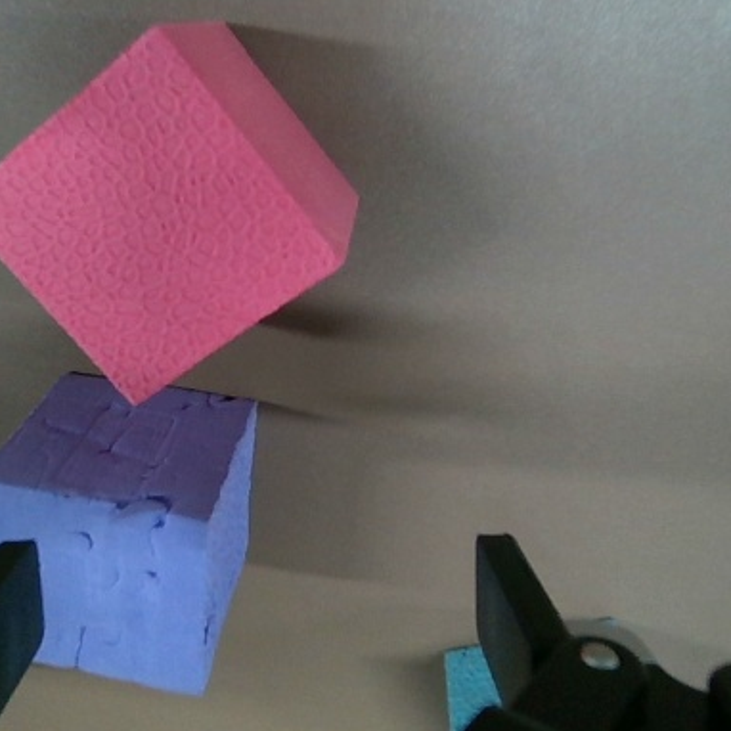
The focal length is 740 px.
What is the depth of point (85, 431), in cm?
21.0
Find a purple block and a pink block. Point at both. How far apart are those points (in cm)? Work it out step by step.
Purple block: at (127, 494), depth ≈ 18.7 cm
Pink block: at (175, 205), depth ≈ 15.2 cm
Offset in the image plane ≈ 7.2 cm
Depth offset = 18.7 − 15.2 = 3.5 cm
Straight-line distance = √(offset in the image plane² + depth offset²) = √(7.2² + 3.5²) = 8.0 cm
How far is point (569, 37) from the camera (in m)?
0.186
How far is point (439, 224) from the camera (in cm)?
20.6
